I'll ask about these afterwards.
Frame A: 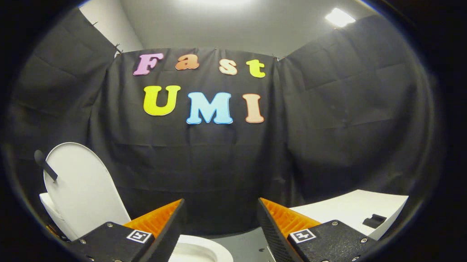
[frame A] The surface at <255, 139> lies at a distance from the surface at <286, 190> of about fifty-four centimetres.
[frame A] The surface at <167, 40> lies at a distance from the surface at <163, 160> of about two hundred seventy-three centimetres.
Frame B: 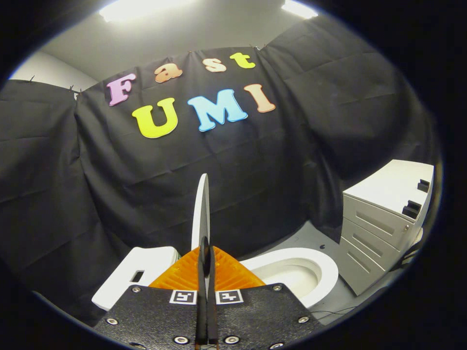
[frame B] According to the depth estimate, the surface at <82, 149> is seventy-five centimetres from the camera.
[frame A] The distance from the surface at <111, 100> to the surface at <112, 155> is fifty-three centimetres.
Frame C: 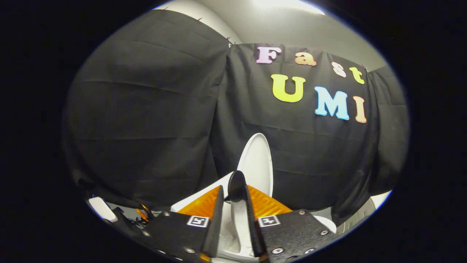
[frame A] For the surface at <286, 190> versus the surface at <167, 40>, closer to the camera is the surface at <286, 190>.
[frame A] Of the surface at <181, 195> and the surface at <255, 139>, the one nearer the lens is the surface at <181, 195>.
